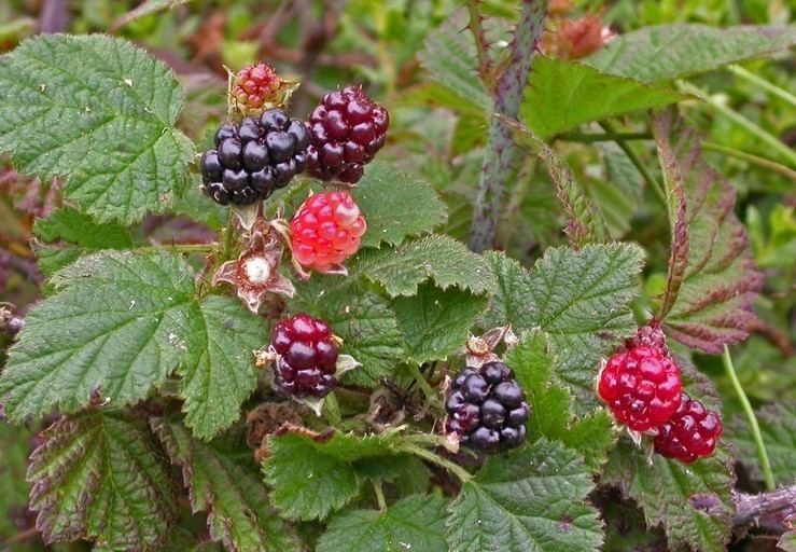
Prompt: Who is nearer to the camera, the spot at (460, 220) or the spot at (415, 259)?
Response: the spot at (415, 259)

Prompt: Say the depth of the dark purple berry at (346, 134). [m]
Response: 0.227 meters

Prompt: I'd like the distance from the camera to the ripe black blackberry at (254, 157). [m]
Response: 0.220 meters

